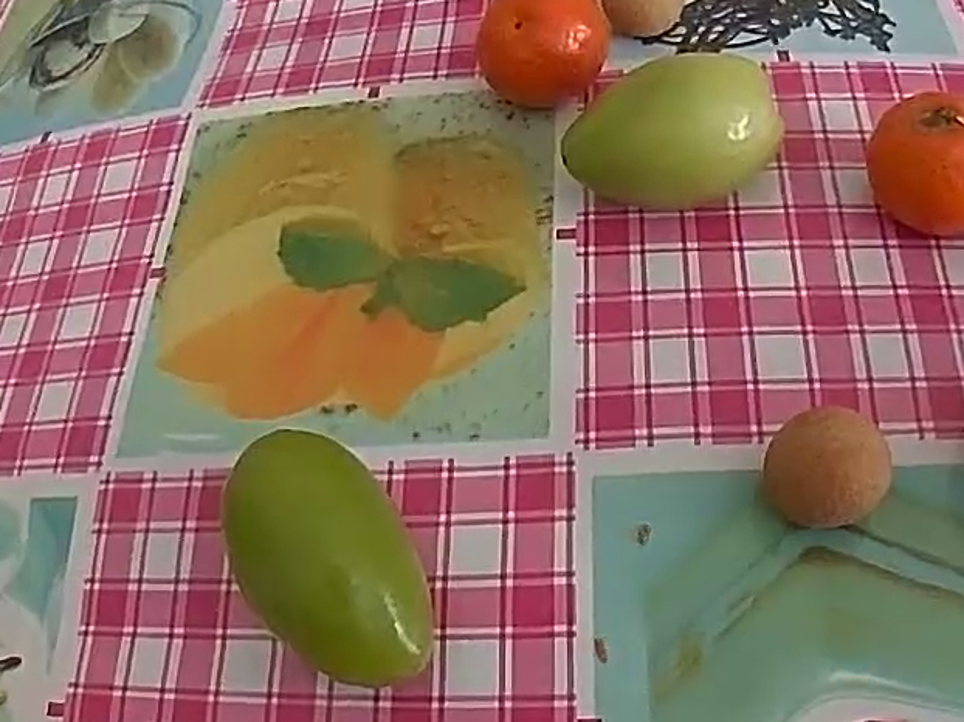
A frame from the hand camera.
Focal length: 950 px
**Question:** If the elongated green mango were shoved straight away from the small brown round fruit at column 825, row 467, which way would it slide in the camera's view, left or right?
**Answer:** left

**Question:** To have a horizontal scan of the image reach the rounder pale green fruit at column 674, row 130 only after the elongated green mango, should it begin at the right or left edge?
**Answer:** left

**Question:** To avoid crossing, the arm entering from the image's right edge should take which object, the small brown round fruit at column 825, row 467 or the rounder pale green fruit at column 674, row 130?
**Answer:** the small brown round fruit

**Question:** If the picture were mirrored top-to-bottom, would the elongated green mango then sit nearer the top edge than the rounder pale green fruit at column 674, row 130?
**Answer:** yes

